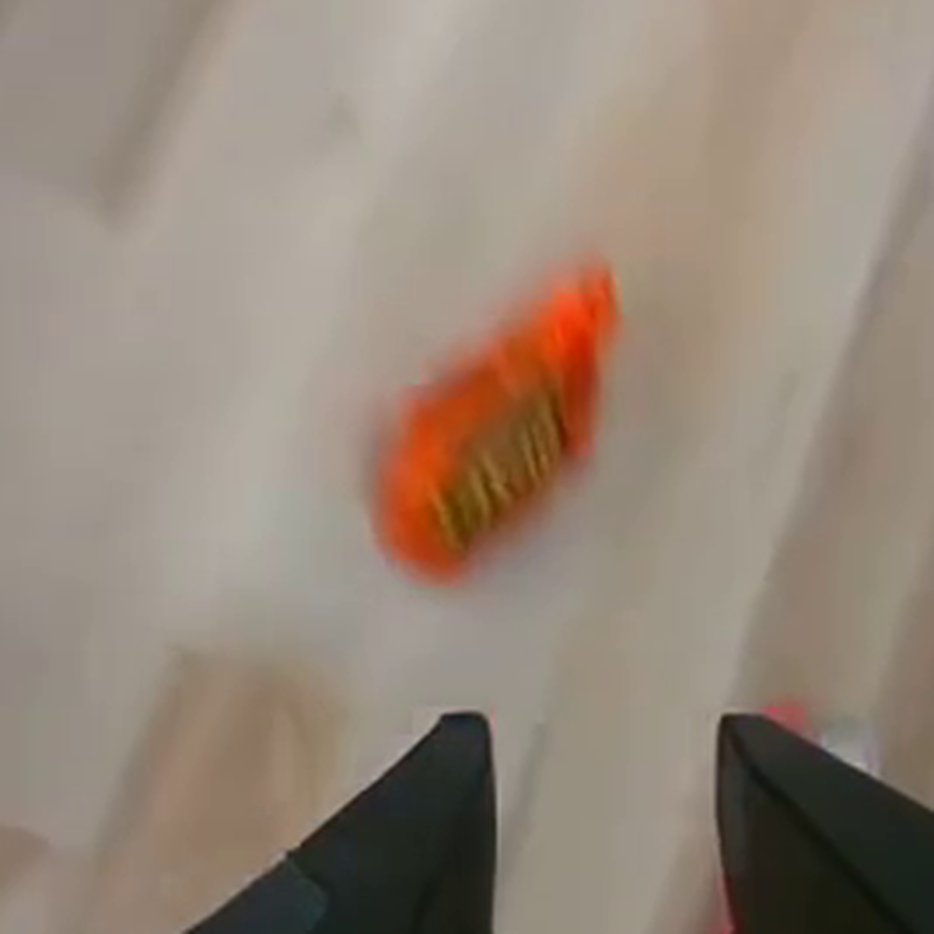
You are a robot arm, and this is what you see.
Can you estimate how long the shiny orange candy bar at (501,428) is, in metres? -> 0.067 m.
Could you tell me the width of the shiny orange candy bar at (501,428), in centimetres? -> 3.4 cm.
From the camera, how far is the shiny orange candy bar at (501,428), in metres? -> 0.249 m.
